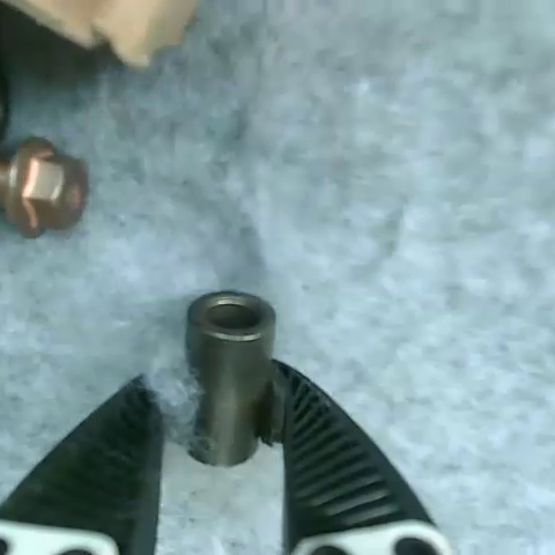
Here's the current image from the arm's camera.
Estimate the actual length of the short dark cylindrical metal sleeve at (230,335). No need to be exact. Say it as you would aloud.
Four centimetres.
